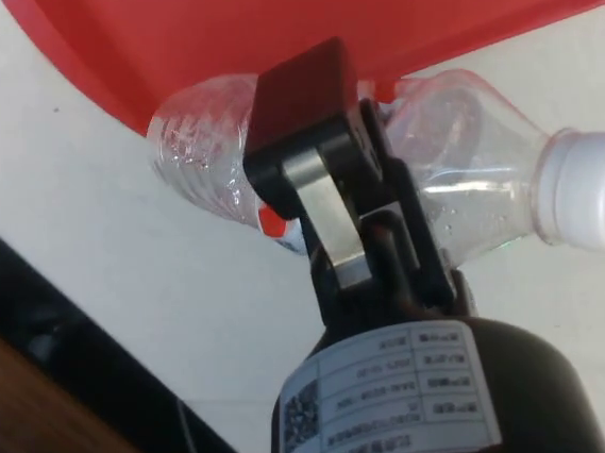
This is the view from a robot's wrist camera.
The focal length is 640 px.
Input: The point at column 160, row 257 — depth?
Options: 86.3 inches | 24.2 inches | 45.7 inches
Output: 24.2 inches
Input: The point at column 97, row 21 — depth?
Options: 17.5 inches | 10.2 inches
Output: 17.5 inches
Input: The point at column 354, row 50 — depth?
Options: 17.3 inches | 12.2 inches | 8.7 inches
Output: 17.3 inches
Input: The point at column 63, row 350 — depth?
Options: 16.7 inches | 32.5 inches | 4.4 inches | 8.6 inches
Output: 32.5 inches
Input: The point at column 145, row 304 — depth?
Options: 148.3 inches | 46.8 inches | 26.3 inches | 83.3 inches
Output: 26.3 inches
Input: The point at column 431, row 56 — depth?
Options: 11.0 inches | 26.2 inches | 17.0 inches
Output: 17.0 inches
